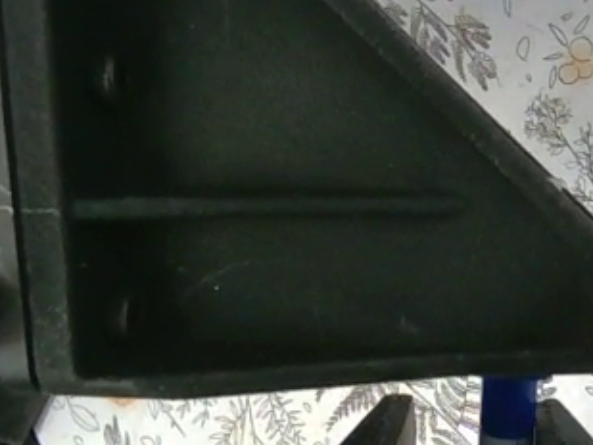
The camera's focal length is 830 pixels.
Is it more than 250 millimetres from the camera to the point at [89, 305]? no
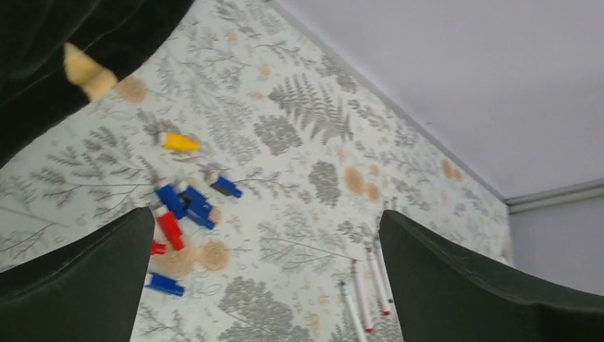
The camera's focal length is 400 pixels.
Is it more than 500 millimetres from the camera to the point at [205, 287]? no
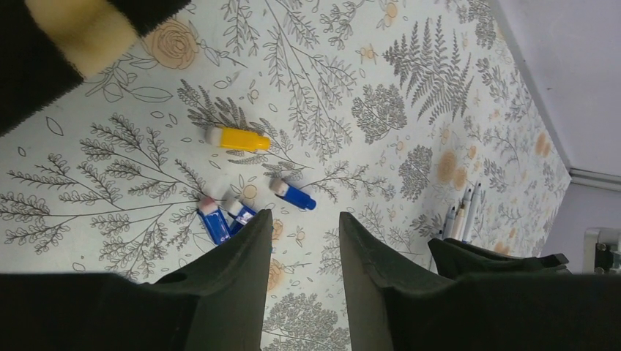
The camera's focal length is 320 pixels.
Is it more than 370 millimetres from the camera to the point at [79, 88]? no
